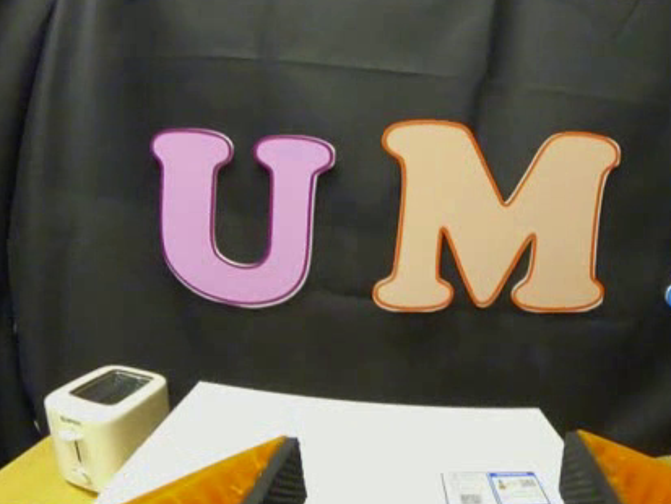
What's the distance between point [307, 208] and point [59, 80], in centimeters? The distance of point [307, 208] from point [59, 80] is about 46.8cm.
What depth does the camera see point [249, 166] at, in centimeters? The distance from the camera to point [249, 166] is 66.5cm.
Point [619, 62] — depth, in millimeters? The range from the camera to point [619, 62] is 574mm.
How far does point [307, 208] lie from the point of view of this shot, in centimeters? Point [307, 208] has a depth from the camera of 66.1cm.
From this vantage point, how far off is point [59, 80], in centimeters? Point [59, 80] appears at a camera distance of 69.1cm.
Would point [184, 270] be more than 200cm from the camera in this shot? No.
